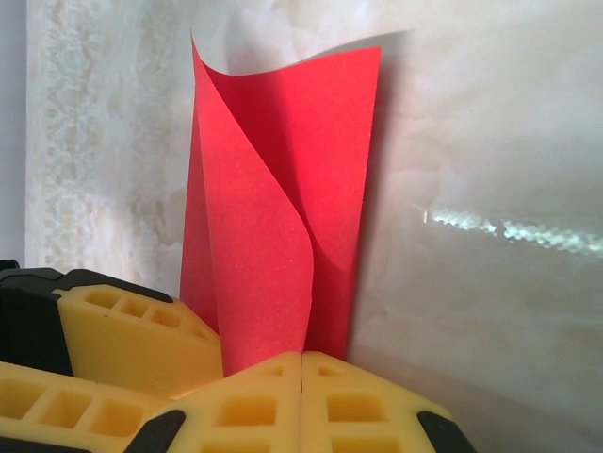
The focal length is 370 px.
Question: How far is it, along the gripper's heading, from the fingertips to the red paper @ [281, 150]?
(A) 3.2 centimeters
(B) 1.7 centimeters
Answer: A

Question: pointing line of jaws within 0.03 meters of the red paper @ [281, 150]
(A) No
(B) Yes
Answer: A

